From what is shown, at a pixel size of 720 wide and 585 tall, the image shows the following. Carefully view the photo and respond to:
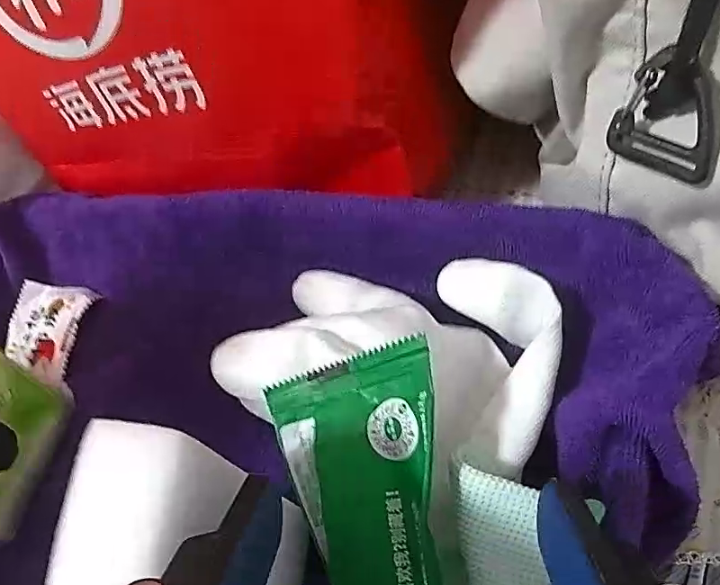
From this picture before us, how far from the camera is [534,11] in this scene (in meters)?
0.155

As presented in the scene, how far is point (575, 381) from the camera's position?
14.2 cm

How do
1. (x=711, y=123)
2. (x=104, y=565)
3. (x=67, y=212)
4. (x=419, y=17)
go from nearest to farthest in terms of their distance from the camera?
(x=104, y=565) → (x=711, y=123) → (x=419, y=17) → (x=67, y=212)

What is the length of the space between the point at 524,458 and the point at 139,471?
9.5 cm

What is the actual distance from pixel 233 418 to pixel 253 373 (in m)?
0.030

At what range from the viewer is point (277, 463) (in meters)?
0.181

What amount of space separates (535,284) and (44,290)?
25.8 cm

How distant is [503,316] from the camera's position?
0.165m

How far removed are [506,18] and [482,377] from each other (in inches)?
4.60

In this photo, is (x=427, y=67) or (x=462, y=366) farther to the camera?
(x=427, y=67)

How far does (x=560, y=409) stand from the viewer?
0.462ft

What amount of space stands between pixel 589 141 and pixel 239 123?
0.403 ft

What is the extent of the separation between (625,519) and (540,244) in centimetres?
8.8

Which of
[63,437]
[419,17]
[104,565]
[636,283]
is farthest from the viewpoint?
[63,437]

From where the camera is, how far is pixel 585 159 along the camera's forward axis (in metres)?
0.160

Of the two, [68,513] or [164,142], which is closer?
[68,513]

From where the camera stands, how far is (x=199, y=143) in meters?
0.213

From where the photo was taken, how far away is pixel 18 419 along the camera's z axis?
0.199m

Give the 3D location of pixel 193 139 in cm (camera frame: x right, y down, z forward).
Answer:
(-6.8, -6.3, 21.3)

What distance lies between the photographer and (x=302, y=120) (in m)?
0.190

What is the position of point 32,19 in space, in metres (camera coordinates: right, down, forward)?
(-0.134, -0.113, 0.177)

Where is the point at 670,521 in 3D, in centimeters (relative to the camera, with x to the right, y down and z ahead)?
(8.0, 5.8, 11.9)
